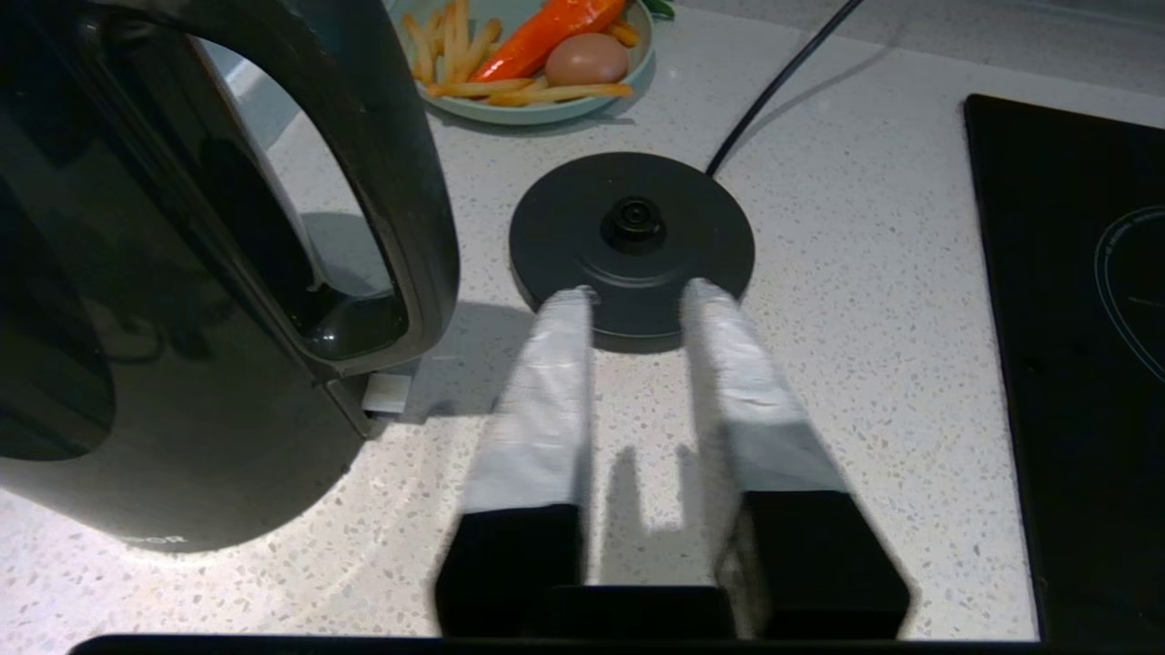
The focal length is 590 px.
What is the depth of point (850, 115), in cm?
42.7
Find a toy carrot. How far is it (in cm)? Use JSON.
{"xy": [531, 53], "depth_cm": 40.7}
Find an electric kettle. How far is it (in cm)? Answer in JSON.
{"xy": [187, 356], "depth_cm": 16.7}
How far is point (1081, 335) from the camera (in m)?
0.328
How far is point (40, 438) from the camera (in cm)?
16.2
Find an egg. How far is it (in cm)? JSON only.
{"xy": [588, 60], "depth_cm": 39.0}
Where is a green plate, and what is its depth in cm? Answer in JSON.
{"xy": [552, 115], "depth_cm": 38.2}
